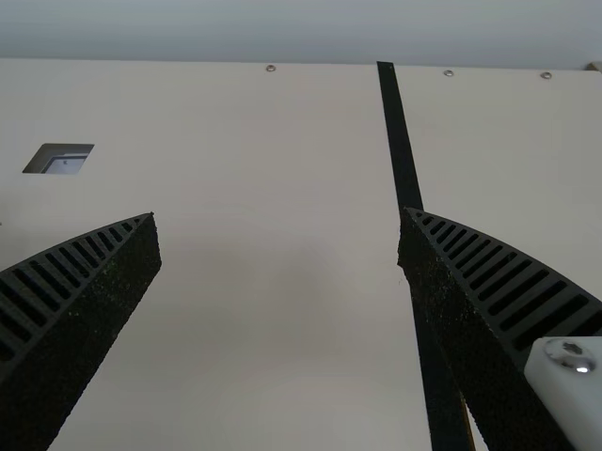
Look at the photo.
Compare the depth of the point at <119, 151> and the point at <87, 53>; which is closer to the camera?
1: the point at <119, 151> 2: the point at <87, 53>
1
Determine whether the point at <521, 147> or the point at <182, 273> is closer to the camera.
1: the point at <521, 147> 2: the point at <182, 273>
2
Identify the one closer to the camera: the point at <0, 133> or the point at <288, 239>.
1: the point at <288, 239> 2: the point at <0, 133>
1
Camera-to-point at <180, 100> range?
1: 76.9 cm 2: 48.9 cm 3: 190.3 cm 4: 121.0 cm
2
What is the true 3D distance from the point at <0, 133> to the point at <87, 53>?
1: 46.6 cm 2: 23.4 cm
2
